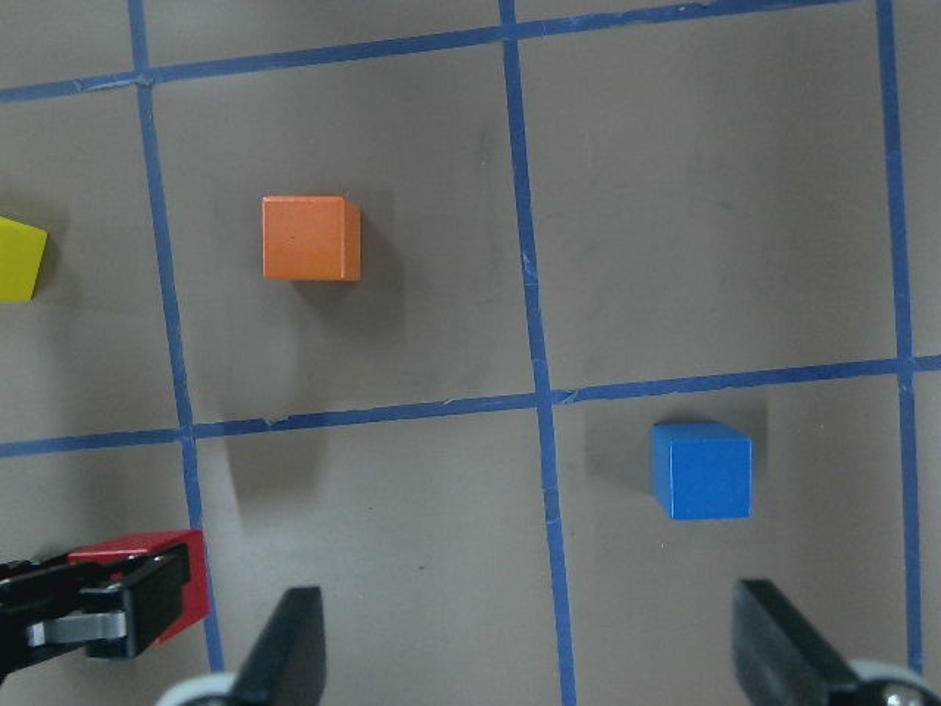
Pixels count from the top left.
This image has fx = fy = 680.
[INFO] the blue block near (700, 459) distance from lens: 407 mm
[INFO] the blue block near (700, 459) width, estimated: 59 mm
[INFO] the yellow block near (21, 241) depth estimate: 437 mm
